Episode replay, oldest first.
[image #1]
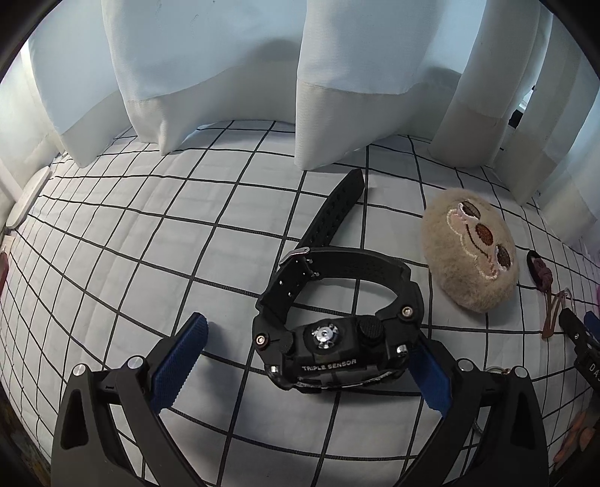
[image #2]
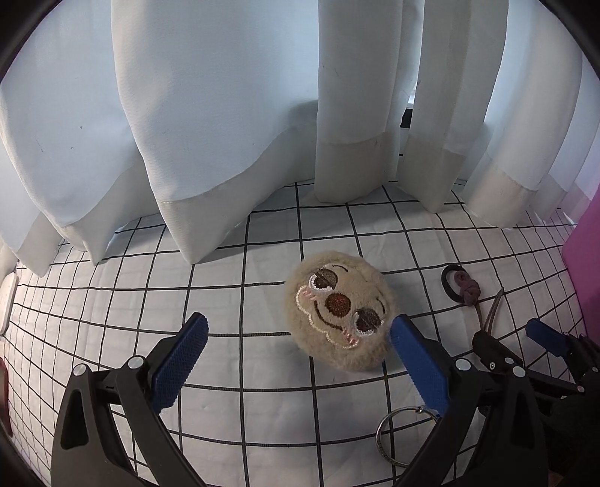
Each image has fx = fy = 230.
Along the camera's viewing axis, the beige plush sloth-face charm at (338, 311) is 4.6 inches out.
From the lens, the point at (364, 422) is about 4.4 inches away.
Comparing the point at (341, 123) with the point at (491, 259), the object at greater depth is the point at (491, 259).
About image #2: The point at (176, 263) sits 7.4 inches from the camera.
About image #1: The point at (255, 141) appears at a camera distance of 7.5 inches.
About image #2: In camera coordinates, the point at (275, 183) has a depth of 8.7 inches.
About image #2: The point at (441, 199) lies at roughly 7.8 inches from the camera.
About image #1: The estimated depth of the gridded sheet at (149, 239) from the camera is 5.5 inches.
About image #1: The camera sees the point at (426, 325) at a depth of 4.4 inches.
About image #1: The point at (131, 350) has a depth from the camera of 4.0 inches.
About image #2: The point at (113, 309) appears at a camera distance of 6.3 inches.
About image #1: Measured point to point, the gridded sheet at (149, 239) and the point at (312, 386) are 5.6 inches apart.
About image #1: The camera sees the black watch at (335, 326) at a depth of 2.7 inches.
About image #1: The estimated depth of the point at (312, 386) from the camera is 3.2 inches.
